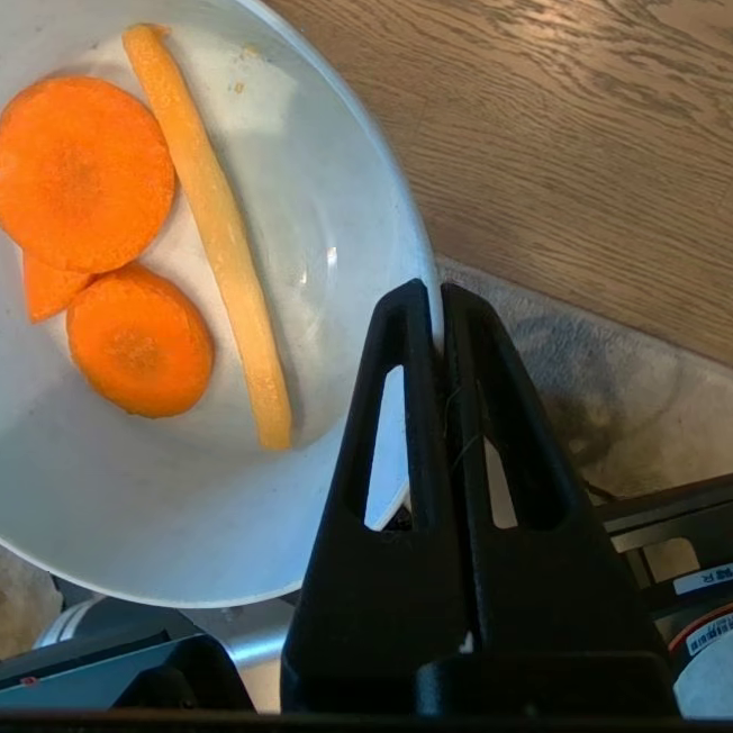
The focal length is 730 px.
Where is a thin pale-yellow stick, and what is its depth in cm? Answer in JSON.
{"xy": [171, 101], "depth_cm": 14.2}
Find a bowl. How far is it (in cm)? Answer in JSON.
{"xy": [145, 506], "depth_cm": 15.9}
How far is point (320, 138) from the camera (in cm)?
14.4
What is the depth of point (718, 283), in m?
0.748
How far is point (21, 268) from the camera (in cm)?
16.3
